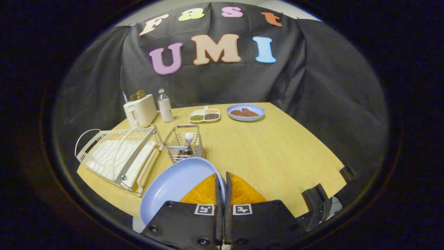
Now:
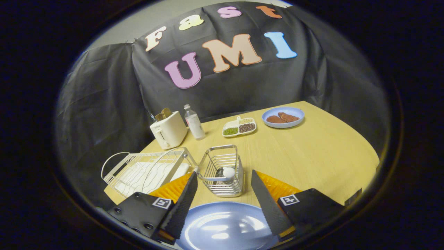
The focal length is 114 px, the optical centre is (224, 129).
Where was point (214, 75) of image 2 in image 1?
[192, 66]
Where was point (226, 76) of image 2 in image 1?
[204, 69]
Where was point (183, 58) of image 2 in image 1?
[169, 46]
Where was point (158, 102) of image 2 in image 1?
[133, 84]
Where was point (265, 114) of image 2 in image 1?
[230, 108]
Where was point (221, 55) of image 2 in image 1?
[205, 49]
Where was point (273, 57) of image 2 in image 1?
[252, 60]
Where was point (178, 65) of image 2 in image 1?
[163, 52]
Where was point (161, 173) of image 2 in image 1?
[130, 148]
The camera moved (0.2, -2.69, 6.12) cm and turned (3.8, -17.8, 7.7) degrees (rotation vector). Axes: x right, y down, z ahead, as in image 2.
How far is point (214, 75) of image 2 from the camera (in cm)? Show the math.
Match in image 1: (192, 66)
Lens distortion: too large to triangulate
Estimated depth ≈ 70.6 cm
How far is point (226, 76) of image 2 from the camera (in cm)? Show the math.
Match in image 1: (204, 69)
Lens distortion: too large to triangulate
Estimated depth ≈ 69.9 cm
